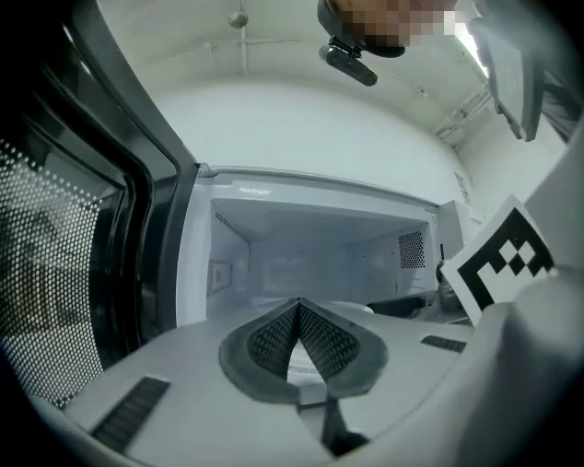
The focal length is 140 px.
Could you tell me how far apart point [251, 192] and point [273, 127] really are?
Roughly 795 millimeters.
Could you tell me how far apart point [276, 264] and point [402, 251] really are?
Roughly 284 millimeters.
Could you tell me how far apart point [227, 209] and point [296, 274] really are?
Roughly 277 millimeters.
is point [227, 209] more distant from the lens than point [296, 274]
No.
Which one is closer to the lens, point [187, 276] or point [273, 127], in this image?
Point [187, 276].
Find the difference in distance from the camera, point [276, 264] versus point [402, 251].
Roughly 169 millimeters.
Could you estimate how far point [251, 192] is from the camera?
Roughly 122 millimeters.
